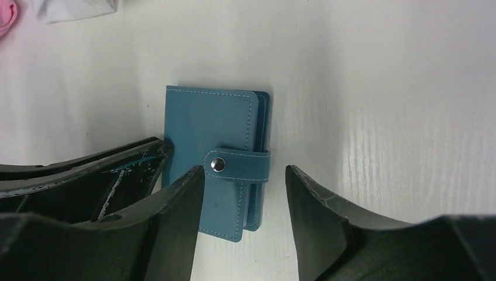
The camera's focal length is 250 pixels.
Relative to where the hand is now, is the card holder at column 216, row 118 left or right?
left
Would the card holder at column 216, row 118 remain out ahead of the end effector after it moves 7 centimeters forward?
No.
